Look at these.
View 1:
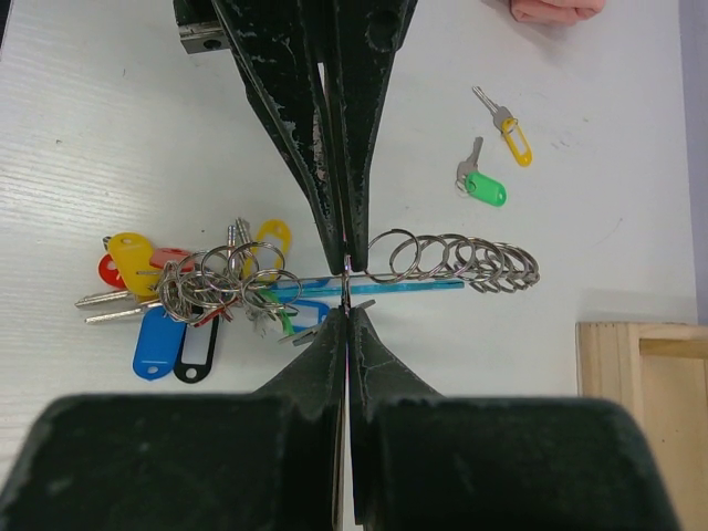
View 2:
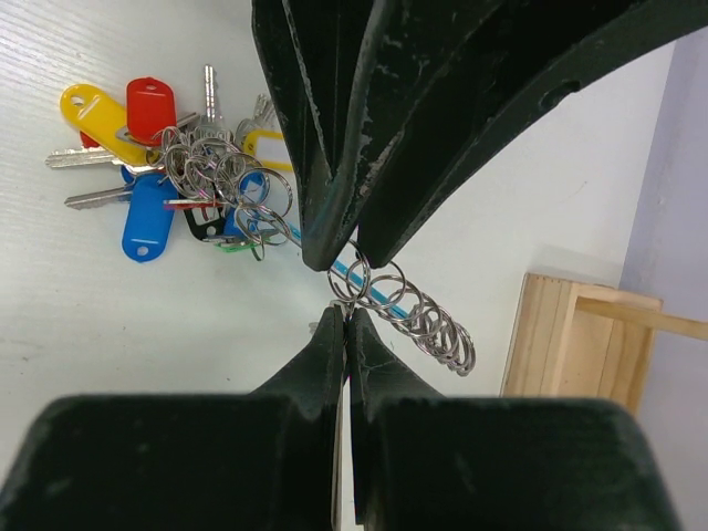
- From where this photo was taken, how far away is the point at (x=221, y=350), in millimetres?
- Its depth is about 269 millimeters.
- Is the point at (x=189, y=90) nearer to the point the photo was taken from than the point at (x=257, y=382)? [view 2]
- Yes
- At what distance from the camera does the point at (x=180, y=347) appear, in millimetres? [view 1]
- It's 254 millimeters away.
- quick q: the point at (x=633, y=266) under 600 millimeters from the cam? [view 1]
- Yes
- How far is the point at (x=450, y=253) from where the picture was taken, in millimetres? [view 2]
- 377 millimeters or so.
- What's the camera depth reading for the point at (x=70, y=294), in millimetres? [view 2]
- Looks like 218 millimeters.
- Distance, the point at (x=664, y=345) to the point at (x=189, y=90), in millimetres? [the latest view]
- 615 millimeters
